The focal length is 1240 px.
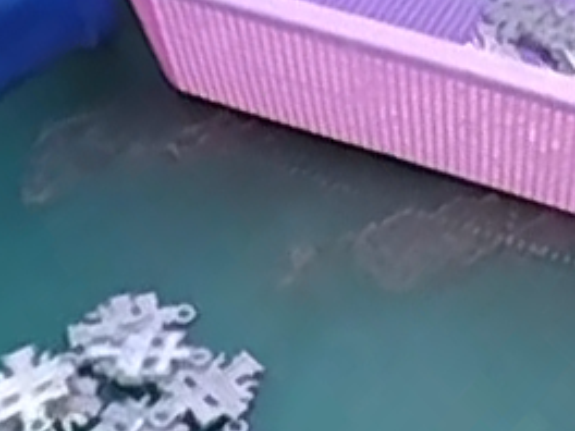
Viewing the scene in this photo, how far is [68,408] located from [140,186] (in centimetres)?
10.4

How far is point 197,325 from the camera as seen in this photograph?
0.411 meters

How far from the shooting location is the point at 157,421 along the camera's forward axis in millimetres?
382

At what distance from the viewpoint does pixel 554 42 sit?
500 mm

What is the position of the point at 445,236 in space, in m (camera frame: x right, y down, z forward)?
(0.056, 0.008, 0.445)

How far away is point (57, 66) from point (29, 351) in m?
0.151

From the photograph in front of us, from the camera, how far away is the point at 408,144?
18.05 inches

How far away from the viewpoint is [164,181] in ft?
1.524

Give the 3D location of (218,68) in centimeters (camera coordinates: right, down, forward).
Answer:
(-2.5, -5.5, 47.3)

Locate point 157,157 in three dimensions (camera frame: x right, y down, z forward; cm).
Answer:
(-4.7, -2.2, 47.4)

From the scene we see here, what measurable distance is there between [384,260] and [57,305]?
10.9 centimetres

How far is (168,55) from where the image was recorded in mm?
476

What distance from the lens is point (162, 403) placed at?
385 millimetres

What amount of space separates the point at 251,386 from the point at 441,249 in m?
0.090

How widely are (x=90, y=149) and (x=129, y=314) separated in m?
0.089

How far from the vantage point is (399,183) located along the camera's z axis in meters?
0.461

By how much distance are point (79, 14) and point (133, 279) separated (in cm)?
13.3

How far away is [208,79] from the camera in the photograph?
1.573 feet
